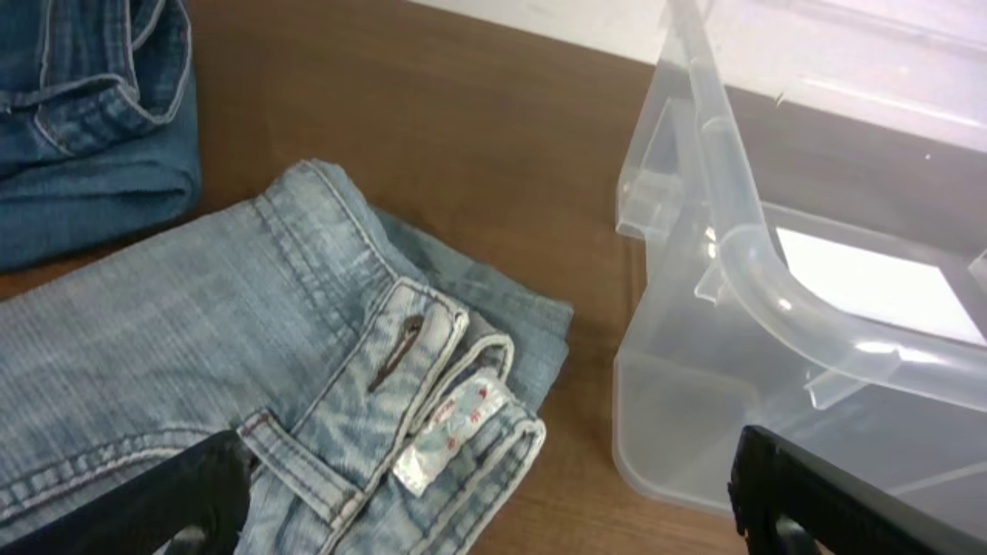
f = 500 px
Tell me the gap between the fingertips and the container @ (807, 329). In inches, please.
The container @ (807, 329) is 3.0 in away.
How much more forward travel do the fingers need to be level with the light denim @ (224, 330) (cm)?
9.2 cm more.
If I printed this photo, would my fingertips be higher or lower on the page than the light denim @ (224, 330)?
The fingertips are lower in the photo.
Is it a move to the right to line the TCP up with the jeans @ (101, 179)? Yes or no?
no
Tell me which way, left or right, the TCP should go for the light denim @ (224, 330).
left
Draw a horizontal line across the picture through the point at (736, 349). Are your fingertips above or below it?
In the picture, the fingertips are below the point at (736, 349).
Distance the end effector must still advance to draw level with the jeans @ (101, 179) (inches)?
About 6.3 in along the axis.
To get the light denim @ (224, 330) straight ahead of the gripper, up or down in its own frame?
Shift down.
